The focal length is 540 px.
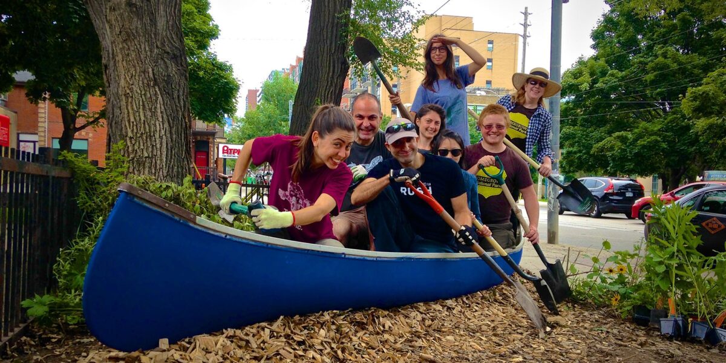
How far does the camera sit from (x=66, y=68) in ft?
38.9

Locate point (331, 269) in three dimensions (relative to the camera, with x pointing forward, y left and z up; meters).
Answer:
(3.01, 0.17, -0.49)

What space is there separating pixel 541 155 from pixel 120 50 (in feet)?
12.8

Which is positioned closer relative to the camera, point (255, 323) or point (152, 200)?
point (152, 200)

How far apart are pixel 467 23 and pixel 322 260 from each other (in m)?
62.6

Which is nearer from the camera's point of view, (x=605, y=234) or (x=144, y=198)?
(x=144, y=198)

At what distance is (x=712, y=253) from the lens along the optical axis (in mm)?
8250

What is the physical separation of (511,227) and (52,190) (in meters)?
3.76

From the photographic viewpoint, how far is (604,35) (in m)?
27.4

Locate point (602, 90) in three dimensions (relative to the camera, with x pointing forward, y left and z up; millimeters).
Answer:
(24844, -11018, 4193)

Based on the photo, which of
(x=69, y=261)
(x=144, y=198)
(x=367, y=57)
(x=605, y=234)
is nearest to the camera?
(x=144, y=198)

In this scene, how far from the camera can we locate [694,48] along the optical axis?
2230 cm

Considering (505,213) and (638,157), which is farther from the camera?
(638,157)

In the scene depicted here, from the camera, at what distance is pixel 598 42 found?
27.4 m

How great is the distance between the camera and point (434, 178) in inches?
156

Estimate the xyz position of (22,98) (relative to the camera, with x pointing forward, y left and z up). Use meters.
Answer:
(30.59, 19.33, 4.68)

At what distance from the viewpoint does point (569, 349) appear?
10.9 ft

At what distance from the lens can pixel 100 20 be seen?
4523 mm

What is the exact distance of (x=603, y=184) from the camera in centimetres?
1917

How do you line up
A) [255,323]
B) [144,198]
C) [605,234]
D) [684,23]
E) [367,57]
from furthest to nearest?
[684,23] → [605,234] → [367,57] → [255,323] → [144,198]

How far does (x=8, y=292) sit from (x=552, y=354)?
10.3 feet

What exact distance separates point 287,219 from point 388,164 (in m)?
1.19

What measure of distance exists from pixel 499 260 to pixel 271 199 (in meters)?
2.10
